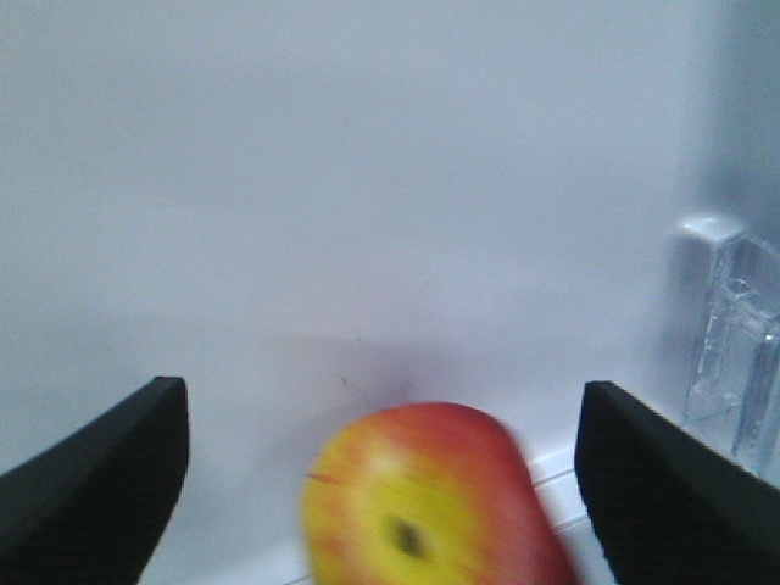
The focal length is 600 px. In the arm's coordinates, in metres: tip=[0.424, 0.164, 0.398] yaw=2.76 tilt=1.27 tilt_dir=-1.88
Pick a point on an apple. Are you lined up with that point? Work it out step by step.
Apple: at (421, 496)
Where the gripper would land if it went straight down: (440, 554)
Offset right in the image ≈ -0.003 m
Offset up in the image ≈ 0.013 m
Image right, in the arm's axes = (cos(yaw), sin(yaw)) = (cos(2.76), sin(2.76)) = (-0.928, 0.372)
Image up, in the arm's axes = (-sin(yaw), cos(yaw)) = (-0.372, -0.928)
Move = offset right · image right + offset up · image up = -0.003 · (-0.928, 0.372) + 0.013 · (-0.372, -0.928) = (-0.002, -0.013) m
New position = tip + move = (0.424, 0.164) + (-0.002, -0.013) = (0.422, 0.151) m
Length of the move = √((-0.002)² + (-0.013)²) = 0.013 m
Lined up (within 0.02 m)? 0.013 < 0.02, so yes
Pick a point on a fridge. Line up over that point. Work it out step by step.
Fridge: at (326, 212)
Where the gripper would land if it went straight down: (440, 554)
Offset right in the image ≈ -0.020 m
Offset up in the image ≈ 0.076 m
Image right, in the arm's axes = (cos(yaw), sin(yaw)) = (cos(2.76), sin(2.76)) = (-0.928, 0.372)
Image up, in the arm's axes = (-sin(yaw), cos(yaw)) = (-0.372, -0.928)
Move = offset right · image right + offset up · image up = -0.020 · (-0.928, 0.372) + 0.076 · (-0.372, -0.928) = (-0.010, -0.078) m
New position = tip + move = (0.424, 0.164) + (-0.010, -0.078) = (0.414, 0.086) m
Length of the move = √((-0.010)² + (-0.078)²) = 0.079 m
Already lined up (within 0.02 m)? 0.079 ≥ 0.02, so no
